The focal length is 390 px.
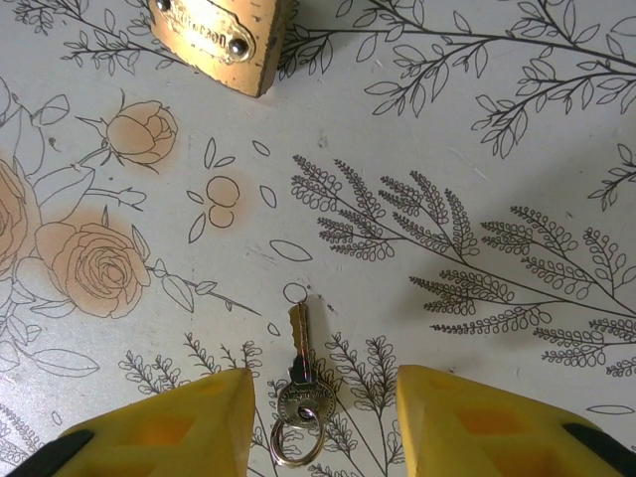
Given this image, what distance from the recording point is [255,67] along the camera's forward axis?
8.3 cm

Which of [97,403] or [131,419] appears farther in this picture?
[97,403]

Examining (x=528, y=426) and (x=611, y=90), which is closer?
(x=528, y=426)

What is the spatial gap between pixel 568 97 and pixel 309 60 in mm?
61

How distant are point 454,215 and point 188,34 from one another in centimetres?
7.3

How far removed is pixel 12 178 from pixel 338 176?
90 mm

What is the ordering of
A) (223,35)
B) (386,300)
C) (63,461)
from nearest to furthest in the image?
1. (63,461)
2. (223,35)
3. (386,300)

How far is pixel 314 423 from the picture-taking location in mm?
104

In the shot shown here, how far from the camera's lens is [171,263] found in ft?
0.34

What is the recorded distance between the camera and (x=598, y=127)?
0.292 feet

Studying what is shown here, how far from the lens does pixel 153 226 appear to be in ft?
0.34

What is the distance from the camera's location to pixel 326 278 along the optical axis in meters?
0.10

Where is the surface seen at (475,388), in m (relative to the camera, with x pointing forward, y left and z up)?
(0.076, -0.031, -0.030)

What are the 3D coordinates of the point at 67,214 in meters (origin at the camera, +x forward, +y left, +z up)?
(0.105, 0.070, 0.007)

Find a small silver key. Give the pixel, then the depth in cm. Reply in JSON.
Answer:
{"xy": [300, 382], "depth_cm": 10.3}

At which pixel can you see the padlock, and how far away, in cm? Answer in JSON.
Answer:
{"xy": [221, 41], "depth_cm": 7.9}

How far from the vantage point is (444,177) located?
0.308 ft

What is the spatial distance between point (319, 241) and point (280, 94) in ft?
0.12

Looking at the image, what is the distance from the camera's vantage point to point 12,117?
0.10 m
